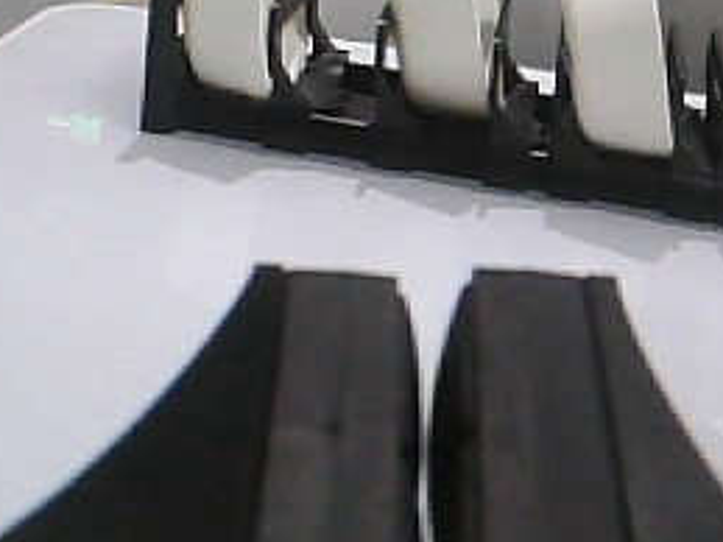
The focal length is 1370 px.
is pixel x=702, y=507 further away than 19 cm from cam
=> No
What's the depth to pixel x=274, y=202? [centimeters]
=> Maybe 66.6 cm.
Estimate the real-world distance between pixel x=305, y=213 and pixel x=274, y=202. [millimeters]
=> Somewhere around 19 mm.
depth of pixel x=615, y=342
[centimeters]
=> Looks like 10.2 cm.
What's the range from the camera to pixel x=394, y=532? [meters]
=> 0.083 m, roughly.
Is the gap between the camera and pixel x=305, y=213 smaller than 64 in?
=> Yes
